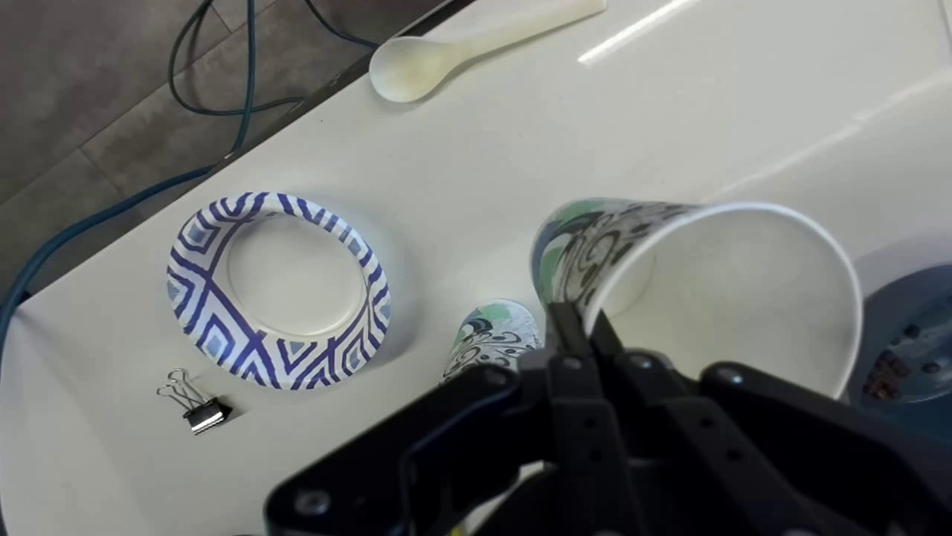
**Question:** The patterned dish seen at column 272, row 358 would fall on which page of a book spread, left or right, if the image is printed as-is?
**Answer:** left

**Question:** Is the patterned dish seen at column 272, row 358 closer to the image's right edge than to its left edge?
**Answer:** no

